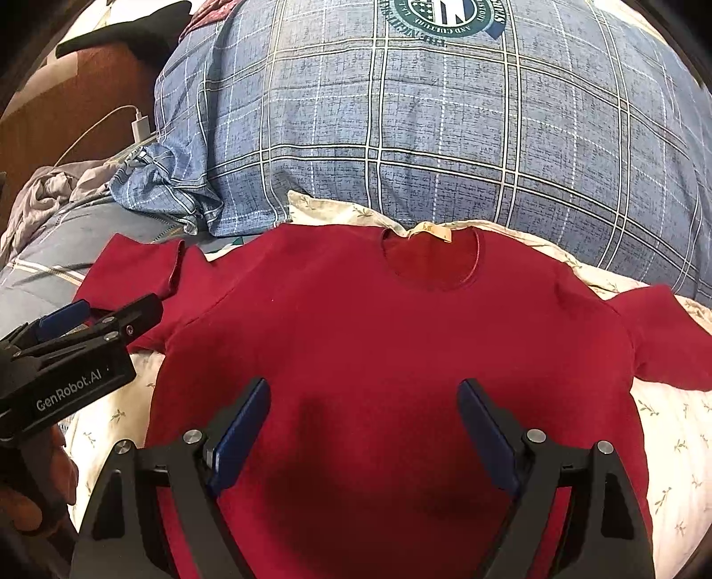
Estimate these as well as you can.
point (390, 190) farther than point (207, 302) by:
7.2 cm
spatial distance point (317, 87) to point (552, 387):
36.1 cm
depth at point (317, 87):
24.5 cm
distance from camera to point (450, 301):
18.8 cm
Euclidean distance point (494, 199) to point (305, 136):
21.9 cm
